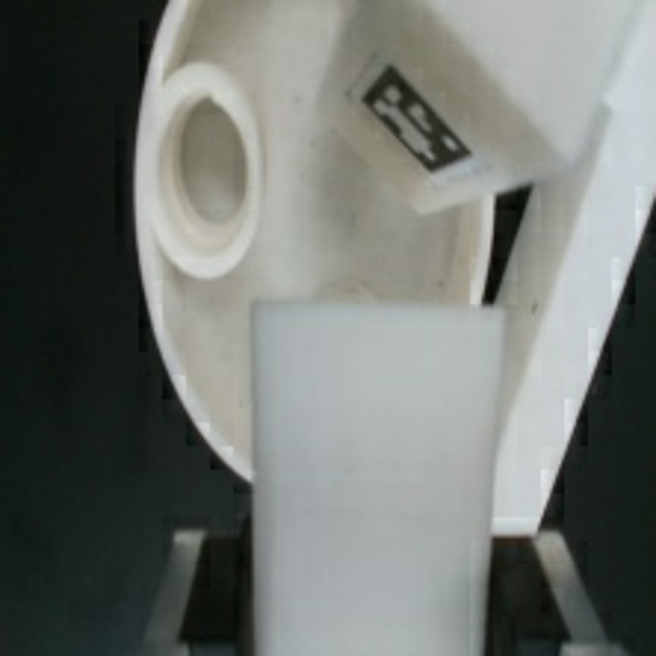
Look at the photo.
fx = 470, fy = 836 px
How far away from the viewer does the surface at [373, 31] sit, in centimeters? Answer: roughly 8.2cm
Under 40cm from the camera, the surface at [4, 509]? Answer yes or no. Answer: yes
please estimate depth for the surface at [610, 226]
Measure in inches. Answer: roughly 5.5in
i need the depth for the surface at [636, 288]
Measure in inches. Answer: roughly 6.9in
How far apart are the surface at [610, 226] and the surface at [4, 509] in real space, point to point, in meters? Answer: roughly 0.215m
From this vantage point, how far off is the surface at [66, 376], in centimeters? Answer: roughly 16.8cm
